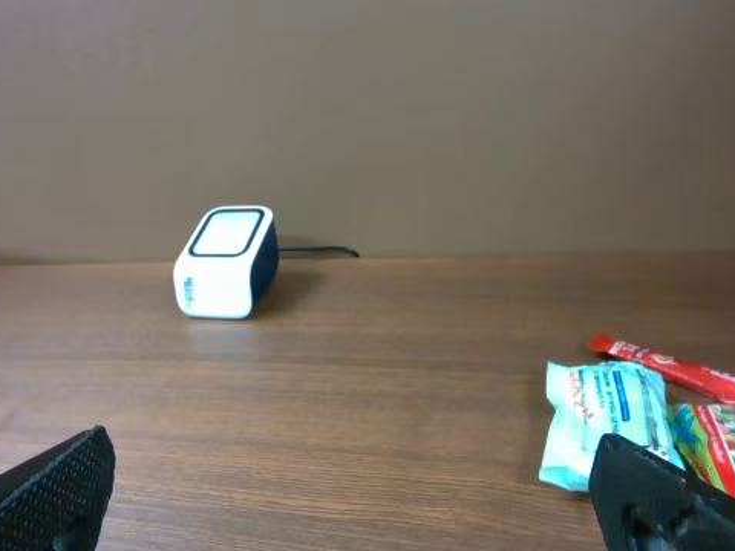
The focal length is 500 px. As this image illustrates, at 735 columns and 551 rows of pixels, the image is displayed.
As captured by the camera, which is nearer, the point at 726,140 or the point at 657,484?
the point at 657,484

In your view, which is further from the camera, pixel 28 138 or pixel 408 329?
pixel 28 138

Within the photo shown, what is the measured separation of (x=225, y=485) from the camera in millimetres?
326

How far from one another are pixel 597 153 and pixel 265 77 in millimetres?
382

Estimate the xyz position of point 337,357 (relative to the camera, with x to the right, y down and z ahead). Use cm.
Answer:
(-2.7, 7.4, 44.9)

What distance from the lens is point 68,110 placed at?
611mm

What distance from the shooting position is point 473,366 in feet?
1.38

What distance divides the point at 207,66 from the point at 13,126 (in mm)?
292

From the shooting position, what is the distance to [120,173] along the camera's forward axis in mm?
641

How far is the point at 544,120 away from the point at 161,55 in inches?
17.33

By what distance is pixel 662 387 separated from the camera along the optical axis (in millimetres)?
343

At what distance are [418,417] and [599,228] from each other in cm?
36.2

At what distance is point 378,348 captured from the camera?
457 millimetres

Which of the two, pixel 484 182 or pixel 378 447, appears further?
pixel 484 182

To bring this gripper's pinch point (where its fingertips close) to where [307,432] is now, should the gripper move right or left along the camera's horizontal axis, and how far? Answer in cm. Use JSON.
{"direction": "left", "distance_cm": 4.1}

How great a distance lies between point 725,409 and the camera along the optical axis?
33.1 centimetres

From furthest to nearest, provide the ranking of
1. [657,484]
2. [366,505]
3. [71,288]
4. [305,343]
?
[71,288], [305,343], [366,505], [657,484]

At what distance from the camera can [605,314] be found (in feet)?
1.56

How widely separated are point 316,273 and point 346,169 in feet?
0.43

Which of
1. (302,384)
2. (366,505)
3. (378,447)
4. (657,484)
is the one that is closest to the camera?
(657,484)

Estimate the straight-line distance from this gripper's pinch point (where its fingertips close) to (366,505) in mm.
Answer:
235

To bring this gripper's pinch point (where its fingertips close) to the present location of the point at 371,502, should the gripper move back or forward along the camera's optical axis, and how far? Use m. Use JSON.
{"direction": "forward", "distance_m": 0.211}

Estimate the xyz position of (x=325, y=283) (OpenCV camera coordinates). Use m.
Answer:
(-0.049, 0.010, 0.584)

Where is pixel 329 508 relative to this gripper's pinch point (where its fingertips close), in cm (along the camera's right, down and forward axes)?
(-2.0, 10.9, 21.0)

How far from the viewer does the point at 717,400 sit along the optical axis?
0.37 metres

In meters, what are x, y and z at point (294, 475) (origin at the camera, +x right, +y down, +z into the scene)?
(-0.049, 0.133, 0.330)

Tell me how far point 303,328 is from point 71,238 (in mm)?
427
